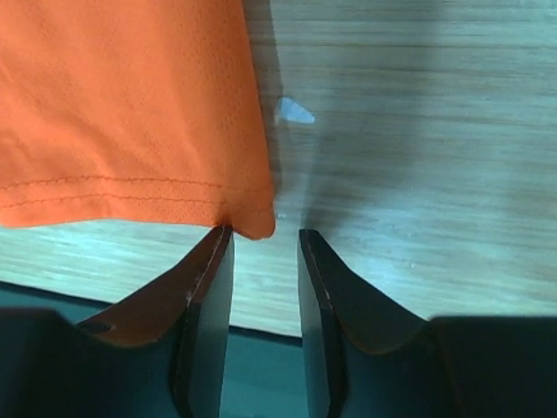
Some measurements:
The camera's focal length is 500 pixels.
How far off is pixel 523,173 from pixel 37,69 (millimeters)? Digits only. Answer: 127
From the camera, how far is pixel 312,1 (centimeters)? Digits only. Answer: 10.1
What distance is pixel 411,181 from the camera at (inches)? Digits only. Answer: 5.0
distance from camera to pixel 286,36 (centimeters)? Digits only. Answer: 10.9
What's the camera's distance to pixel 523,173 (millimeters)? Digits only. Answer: 117
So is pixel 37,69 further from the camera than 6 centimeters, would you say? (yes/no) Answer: Yes
